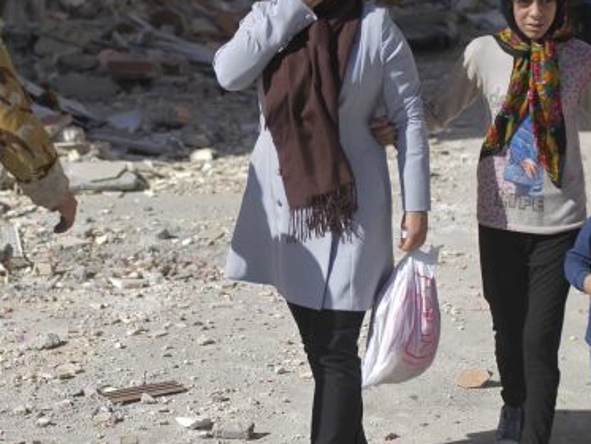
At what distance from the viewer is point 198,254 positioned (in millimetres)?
7049

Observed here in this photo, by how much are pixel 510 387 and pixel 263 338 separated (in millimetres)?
1641

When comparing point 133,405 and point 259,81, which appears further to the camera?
point 133,405

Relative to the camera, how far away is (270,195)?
3407 millimetres

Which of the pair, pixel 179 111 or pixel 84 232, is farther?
pixel 179 111

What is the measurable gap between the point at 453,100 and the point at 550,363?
2.68ft

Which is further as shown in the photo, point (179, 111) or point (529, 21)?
point (179, 111)

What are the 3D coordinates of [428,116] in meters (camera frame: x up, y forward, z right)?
(0.31, 3.64, 0.40)

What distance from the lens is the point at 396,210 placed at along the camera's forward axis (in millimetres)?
8410

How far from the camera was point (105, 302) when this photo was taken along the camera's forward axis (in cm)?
607

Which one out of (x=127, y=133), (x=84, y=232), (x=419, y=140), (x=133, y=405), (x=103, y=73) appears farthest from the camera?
(x=103, y=73)

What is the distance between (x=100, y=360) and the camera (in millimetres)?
5114

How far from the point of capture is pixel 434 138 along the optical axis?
11441 millimetres

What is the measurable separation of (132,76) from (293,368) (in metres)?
8.74

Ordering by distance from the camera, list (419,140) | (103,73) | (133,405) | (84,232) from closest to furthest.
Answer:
(419,140), (133,405), (84,232), (103,73)

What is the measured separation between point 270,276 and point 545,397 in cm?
86

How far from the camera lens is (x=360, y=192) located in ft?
10.9

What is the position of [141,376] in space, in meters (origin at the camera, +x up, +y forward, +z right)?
(-0.61, 4.90, -0.61)

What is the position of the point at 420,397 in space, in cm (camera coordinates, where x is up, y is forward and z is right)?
(-65, 460, 46)

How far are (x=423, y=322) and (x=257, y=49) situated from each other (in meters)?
0.86

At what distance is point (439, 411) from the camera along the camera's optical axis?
176 inches

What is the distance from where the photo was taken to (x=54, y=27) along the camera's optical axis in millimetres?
14514

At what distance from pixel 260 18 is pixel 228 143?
7.72m
